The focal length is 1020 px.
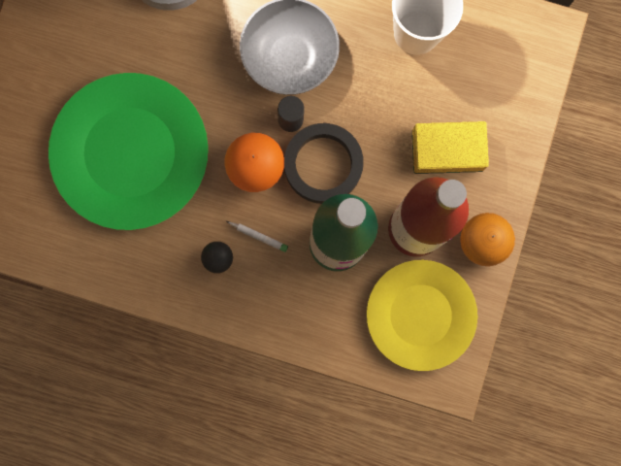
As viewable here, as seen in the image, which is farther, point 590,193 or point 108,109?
point 590,193

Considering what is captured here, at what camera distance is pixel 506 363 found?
6.996 ft

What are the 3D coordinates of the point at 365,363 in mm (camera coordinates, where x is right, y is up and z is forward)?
(73, -174, 1366)

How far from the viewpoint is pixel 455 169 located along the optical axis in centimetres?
137.4

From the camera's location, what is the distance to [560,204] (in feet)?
7.14

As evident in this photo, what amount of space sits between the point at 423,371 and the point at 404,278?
0.13 metres

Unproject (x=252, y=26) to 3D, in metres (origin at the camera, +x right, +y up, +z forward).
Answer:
(-0.079, 0.281, 1.390)

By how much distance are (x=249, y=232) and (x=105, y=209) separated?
0.649ft

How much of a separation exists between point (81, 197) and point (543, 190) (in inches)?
44.84

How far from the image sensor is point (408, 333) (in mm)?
1368

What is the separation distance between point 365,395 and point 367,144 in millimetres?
849

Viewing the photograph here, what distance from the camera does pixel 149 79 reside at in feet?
4.56

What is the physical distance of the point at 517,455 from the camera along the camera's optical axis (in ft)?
6.92

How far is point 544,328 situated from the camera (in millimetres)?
2143

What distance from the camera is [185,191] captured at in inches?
54.12

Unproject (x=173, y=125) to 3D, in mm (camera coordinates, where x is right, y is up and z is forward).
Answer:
(-188, 147, 1392)

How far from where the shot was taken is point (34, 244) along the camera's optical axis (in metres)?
1.37

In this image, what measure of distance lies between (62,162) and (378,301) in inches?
18.36

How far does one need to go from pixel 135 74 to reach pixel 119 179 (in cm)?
14.5

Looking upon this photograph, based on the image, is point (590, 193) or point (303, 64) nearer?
point (303, 64)
